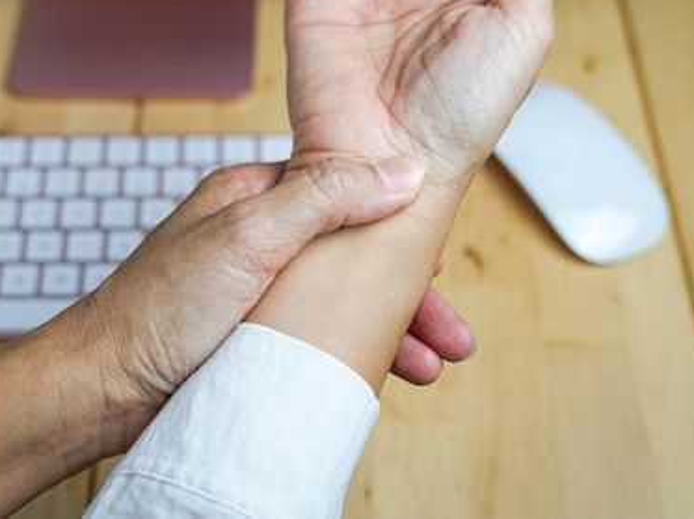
Next: the point at 635,103 or the point at 313,341, which is closer to the camera? Tell me briefly.
=> The point at 313,341 is nearer.
Depth estimate for the monitor stand, please. Tell me briefly.
=> Somewhere near 83.7 centimetres.
Quick sanity check: the white computer mouse more than 53 centimetres out from the camera? Yes or no?
=> yes
Find the distance between the point at 667,395 and the camera. Tell me briefly.
=> Approximately 70.0 centimetres.
Please compute the straight-line distance between the point at 635,103 and the monitor stand at 140,4. Tell me briefly.
=> Around 25.1 centimetres.
